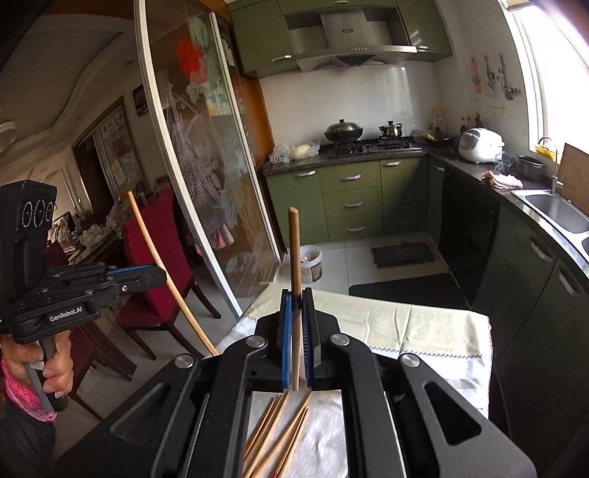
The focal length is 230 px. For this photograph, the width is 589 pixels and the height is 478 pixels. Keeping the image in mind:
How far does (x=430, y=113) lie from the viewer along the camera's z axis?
1.623m

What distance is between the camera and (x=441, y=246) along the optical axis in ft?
4.706

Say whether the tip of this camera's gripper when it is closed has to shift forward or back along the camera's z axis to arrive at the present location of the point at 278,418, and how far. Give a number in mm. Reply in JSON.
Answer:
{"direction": "forward", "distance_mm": 182}

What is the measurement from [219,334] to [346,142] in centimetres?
175.5

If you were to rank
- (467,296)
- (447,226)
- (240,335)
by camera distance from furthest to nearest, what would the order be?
(447,226) > (467,296) > (240,335)

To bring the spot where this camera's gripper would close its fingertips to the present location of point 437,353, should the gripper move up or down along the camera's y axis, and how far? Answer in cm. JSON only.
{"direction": "down", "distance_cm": 18.0}

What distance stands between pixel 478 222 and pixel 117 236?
2.345m

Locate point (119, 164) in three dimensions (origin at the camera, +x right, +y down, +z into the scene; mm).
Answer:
(-2512, -1132, 2436)

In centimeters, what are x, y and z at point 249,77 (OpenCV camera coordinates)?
(-38.0, -144.3, 156.6)

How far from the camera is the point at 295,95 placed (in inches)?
70.22

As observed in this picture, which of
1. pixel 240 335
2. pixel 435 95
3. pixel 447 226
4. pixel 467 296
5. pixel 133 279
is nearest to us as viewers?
pixel 133 279

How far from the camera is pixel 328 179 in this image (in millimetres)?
1641

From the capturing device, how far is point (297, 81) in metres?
1.704

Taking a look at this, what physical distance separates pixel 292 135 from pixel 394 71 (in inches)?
47.72

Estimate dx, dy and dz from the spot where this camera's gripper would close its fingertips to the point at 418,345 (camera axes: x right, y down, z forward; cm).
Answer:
(25.0, 16.8, 23.9)

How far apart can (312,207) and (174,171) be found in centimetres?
122.1

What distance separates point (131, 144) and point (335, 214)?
108.02 inches

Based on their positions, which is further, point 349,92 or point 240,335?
point 349,92

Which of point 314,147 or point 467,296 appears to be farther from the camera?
point 314,147

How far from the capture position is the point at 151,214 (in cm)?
91.7

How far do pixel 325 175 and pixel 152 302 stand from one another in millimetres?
1408

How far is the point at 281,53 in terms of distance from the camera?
1.284m

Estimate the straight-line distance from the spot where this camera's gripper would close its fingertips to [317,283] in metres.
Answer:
1.585

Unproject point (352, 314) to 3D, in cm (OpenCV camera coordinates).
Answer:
(13.7, 16.5, 48.8)

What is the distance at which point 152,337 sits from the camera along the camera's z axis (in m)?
1.470

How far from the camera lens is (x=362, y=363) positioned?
0.067 metres

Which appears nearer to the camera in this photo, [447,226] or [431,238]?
[447,226]
